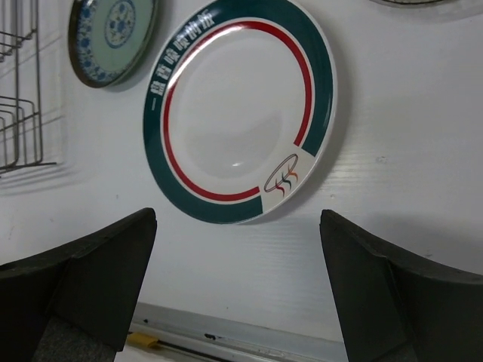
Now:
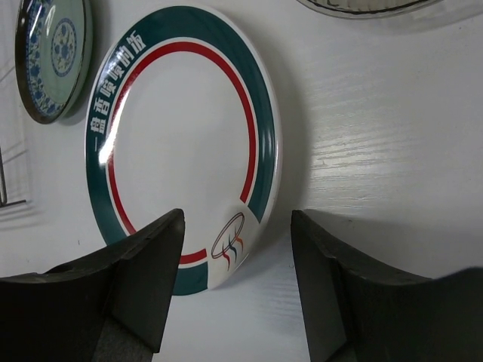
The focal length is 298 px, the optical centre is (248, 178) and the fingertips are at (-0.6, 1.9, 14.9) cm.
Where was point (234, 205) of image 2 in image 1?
[288, 149]
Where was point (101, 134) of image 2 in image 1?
[160, 96]
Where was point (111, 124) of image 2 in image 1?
[169, 88]
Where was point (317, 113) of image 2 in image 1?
[364, 78]
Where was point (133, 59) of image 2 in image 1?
[200, 34]
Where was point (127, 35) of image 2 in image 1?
[198, 13]
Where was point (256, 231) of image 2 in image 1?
[311, 163]
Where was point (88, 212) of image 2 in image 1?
[135, 167]
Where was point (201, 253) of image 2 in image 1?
[253, 190]
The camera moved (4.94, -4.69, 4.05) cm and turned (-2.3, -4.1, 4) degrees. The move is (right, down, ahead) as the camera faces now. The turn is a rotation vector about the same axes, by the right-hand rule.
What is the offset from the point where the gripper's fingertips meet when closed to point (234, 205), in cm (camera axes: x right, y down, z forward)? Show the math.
In image 1: (288, 149)
Lens distortion: small
With the camera's turn undone = (288, 149) rotated by (2.3, 4.1, -4) degrees = (308, 133)
Parallax in x = 308 - 234 = 74 px
Pixels from centre = 308 - 248 = 60 px
Depth = (focal length · move right - pixels from centre · move ahead) / parallax = (298 · 4.94 - 60 · 4.05) / 74 = (1472.12 - 243) / 74 = 1229.12 / 74 = 16.6 cm
Right of the camera = (x - centre x) · depth / focal length = (234 - 248) · 16.6 / 298 = -0.8 cm
Down from the camera = (y - centre y) · depth / focal length = (205 - 178) · 16.6 / 298 = 1.5 cm
Offset = (right, down, depth) - fingertips = (-0.8, 1.5, 16.6) - (-0.6, 1.9, 14.9) = (-0.2, -0.4, 1.7) cm
If I closed now, would that point be between the fingertips? maybe
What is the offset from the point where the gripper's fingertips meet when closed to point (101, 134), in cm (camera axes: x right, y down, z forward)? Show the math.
In image 1: (160, 96)
Lens distortion: small
With the camera's turn undone = (160, 96) rotated by (2.3, 4.1, -4) degrees = (176, 90)
Parallax in x = 176 - 101 = 75 px
Pixels from centre = 176 - 248 = -72 px
Depth = (focal length · move right - pixels from centre · move ahead) / parallax = (298 · 4.94 - (-72) · 4.05) / 75 = (1472.12 - (-291.6)) / 75 = 1763.72 / 75 = 23.5 cm
Right of the camera = (x - centre x) · depth / focal length = (101 - 248) · 23.5 / 298 = -11.6 cm
Down from the camera = (y - centre y) · depth / focal length = (134 - 178) · 23.5 / 298 = -3.5 cm
Offset = (right, down, depth) - fingertips = (-11.6, -3.5, 23.5) - (-0.6, 1.9, 14.9) = (-11.0, -5.4, 8.6) cm
If I closed now, would that point be between the fingertips? no
